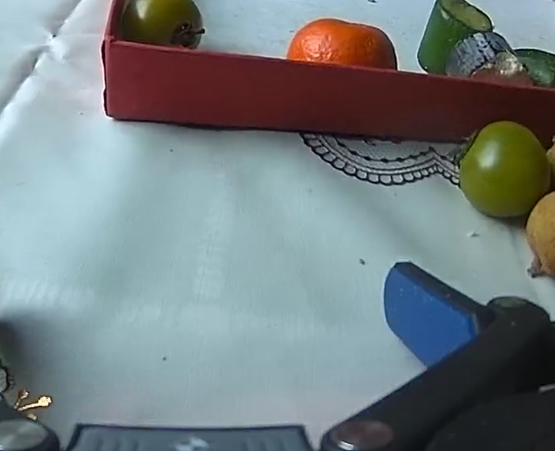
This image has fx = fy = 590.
Length of the straight line joining the red box at pixel (x=398, y=101) and the green fruit at pixel (x=503, y=170)?
4.9 cm
Length of the straight line joining the point at (x=55, y=349) and the cloth at pixel (x=65, y=193)?
6.3 cm
Length of the straight line joining the point at (x=55, y=250) and the point at (x=407, y=358)?
10.7 cm
Length of the straight line joining the point at (x=239, y=360) and the point at (x=319, y=200)?
7.2 cm
Length of the straight line joining the point at (x=9, y=197) and the point at (x=250, y=440)?
14.5 cm
Estimate depth: the cloth at pixel (x=65, y=193).
18.7 cm
How much more depth does the red box at pixel (x=398, y=101) have than the point at (x=55, y=349)?
7.6 cm
